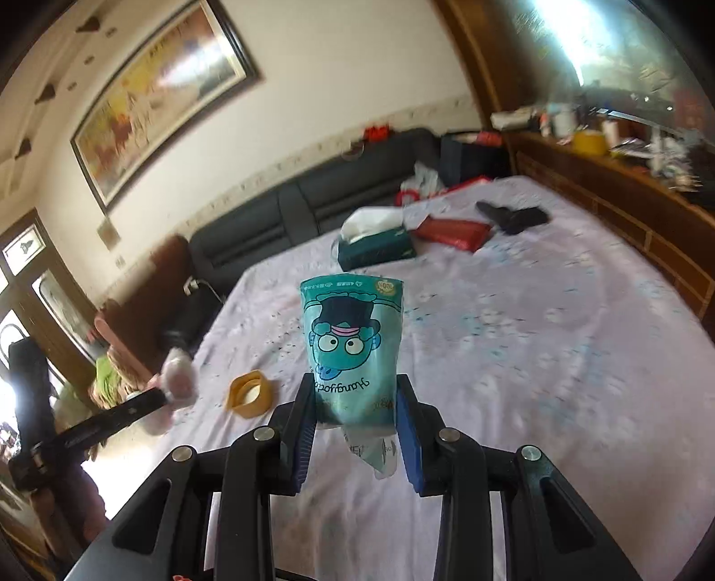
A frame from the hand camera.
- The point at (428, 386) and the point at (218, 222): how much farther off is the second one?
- Approximately 55.6 inches
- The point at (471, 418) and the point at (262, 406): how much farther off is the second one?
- Approximately 4.2 inches
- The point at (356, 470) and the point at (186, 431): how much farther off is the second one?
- Approximately 4.9 inches
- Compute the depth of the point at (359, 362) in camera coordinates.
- Approximately 4.1 inches
